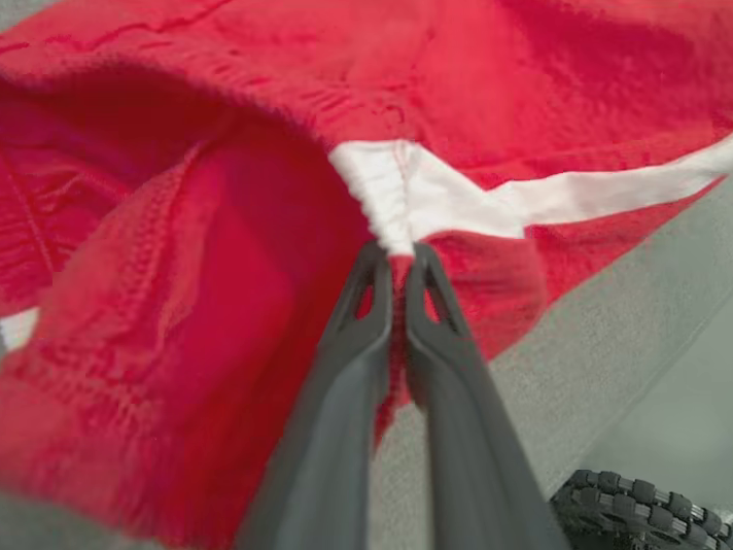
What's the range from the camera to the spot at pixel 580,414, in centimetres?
26.3

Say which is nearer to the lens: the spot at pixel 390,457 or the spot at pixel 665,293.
spot at pixel 390,457

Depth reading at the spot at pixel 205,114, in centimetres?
13.8

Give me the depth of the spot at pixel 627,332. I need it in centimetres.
29.4

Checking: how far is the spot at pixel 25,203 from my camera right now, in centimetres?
14.9

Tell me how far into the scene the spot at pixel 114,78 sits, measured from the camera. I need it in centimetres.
13.2

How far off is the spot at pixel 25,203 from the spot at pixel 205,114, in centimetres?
6.3

